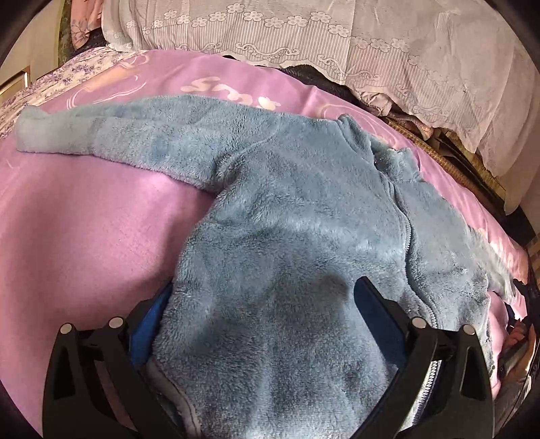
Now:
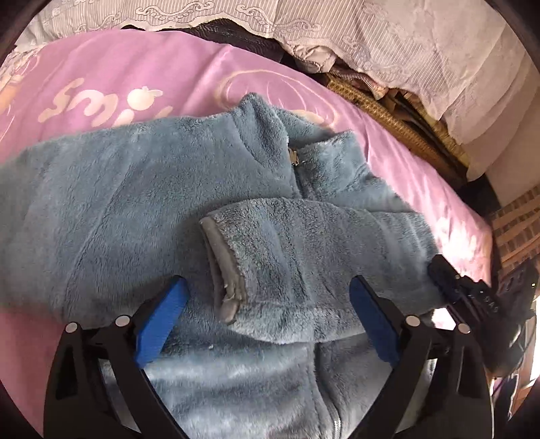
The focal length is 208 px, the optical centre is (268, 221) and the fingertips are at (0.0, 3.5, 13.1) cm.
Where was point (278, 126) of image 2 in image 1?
[364, 134]
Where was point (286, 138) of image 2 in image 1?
[369, 142]
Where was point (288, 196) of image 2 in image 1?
[375, 172]
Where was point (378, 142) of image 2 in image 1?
[427, 163]
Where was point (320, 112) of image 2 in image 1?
[385, 137]
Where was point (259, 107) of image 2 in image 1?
[352, 122]
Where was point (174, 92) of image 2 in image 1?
[289, 107]
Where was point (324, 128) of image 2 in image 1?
[390, 146]
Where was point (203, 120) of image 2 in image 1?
[321, 120]
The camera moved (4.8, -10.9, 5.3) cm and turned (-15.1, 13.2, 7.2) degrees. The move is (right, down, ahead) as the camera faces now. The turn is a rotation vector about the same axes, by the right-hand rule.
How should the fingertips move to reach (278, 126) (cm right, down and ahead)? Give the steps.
In image 1: (364, 134)
Lens distortion: too large to triangulate
Depth ≈ 17.3 cm
Right of the camera ≈ 1.0 cm
Down from the camera ≈ -8.6 cm
Offset = (right, down, depth) − fingertips = (1.0, -8.6, 17.3) − (0.0, 3.5, 13.1) = (1.0, -12.1, 4.2) cm
If I closed now, would that point be between the fingertips? no
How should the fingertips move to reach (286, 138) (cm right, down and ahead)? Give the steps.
In image 1: (369, 142)
Lens distortion: too large to triangulate
Depth ≈ 17.6 cm
Right of the camera ≈ 1.6 cm
Down from the camera ≈ -7.4 cm
Offset = (right, down, depth) − fingertips = (1.6, -7.4, 17.6) − (0.0, 3.5, 13.1) = (1.6, -10.9, 4.5) cm
If I closed now, would that point be between the fingertips? no
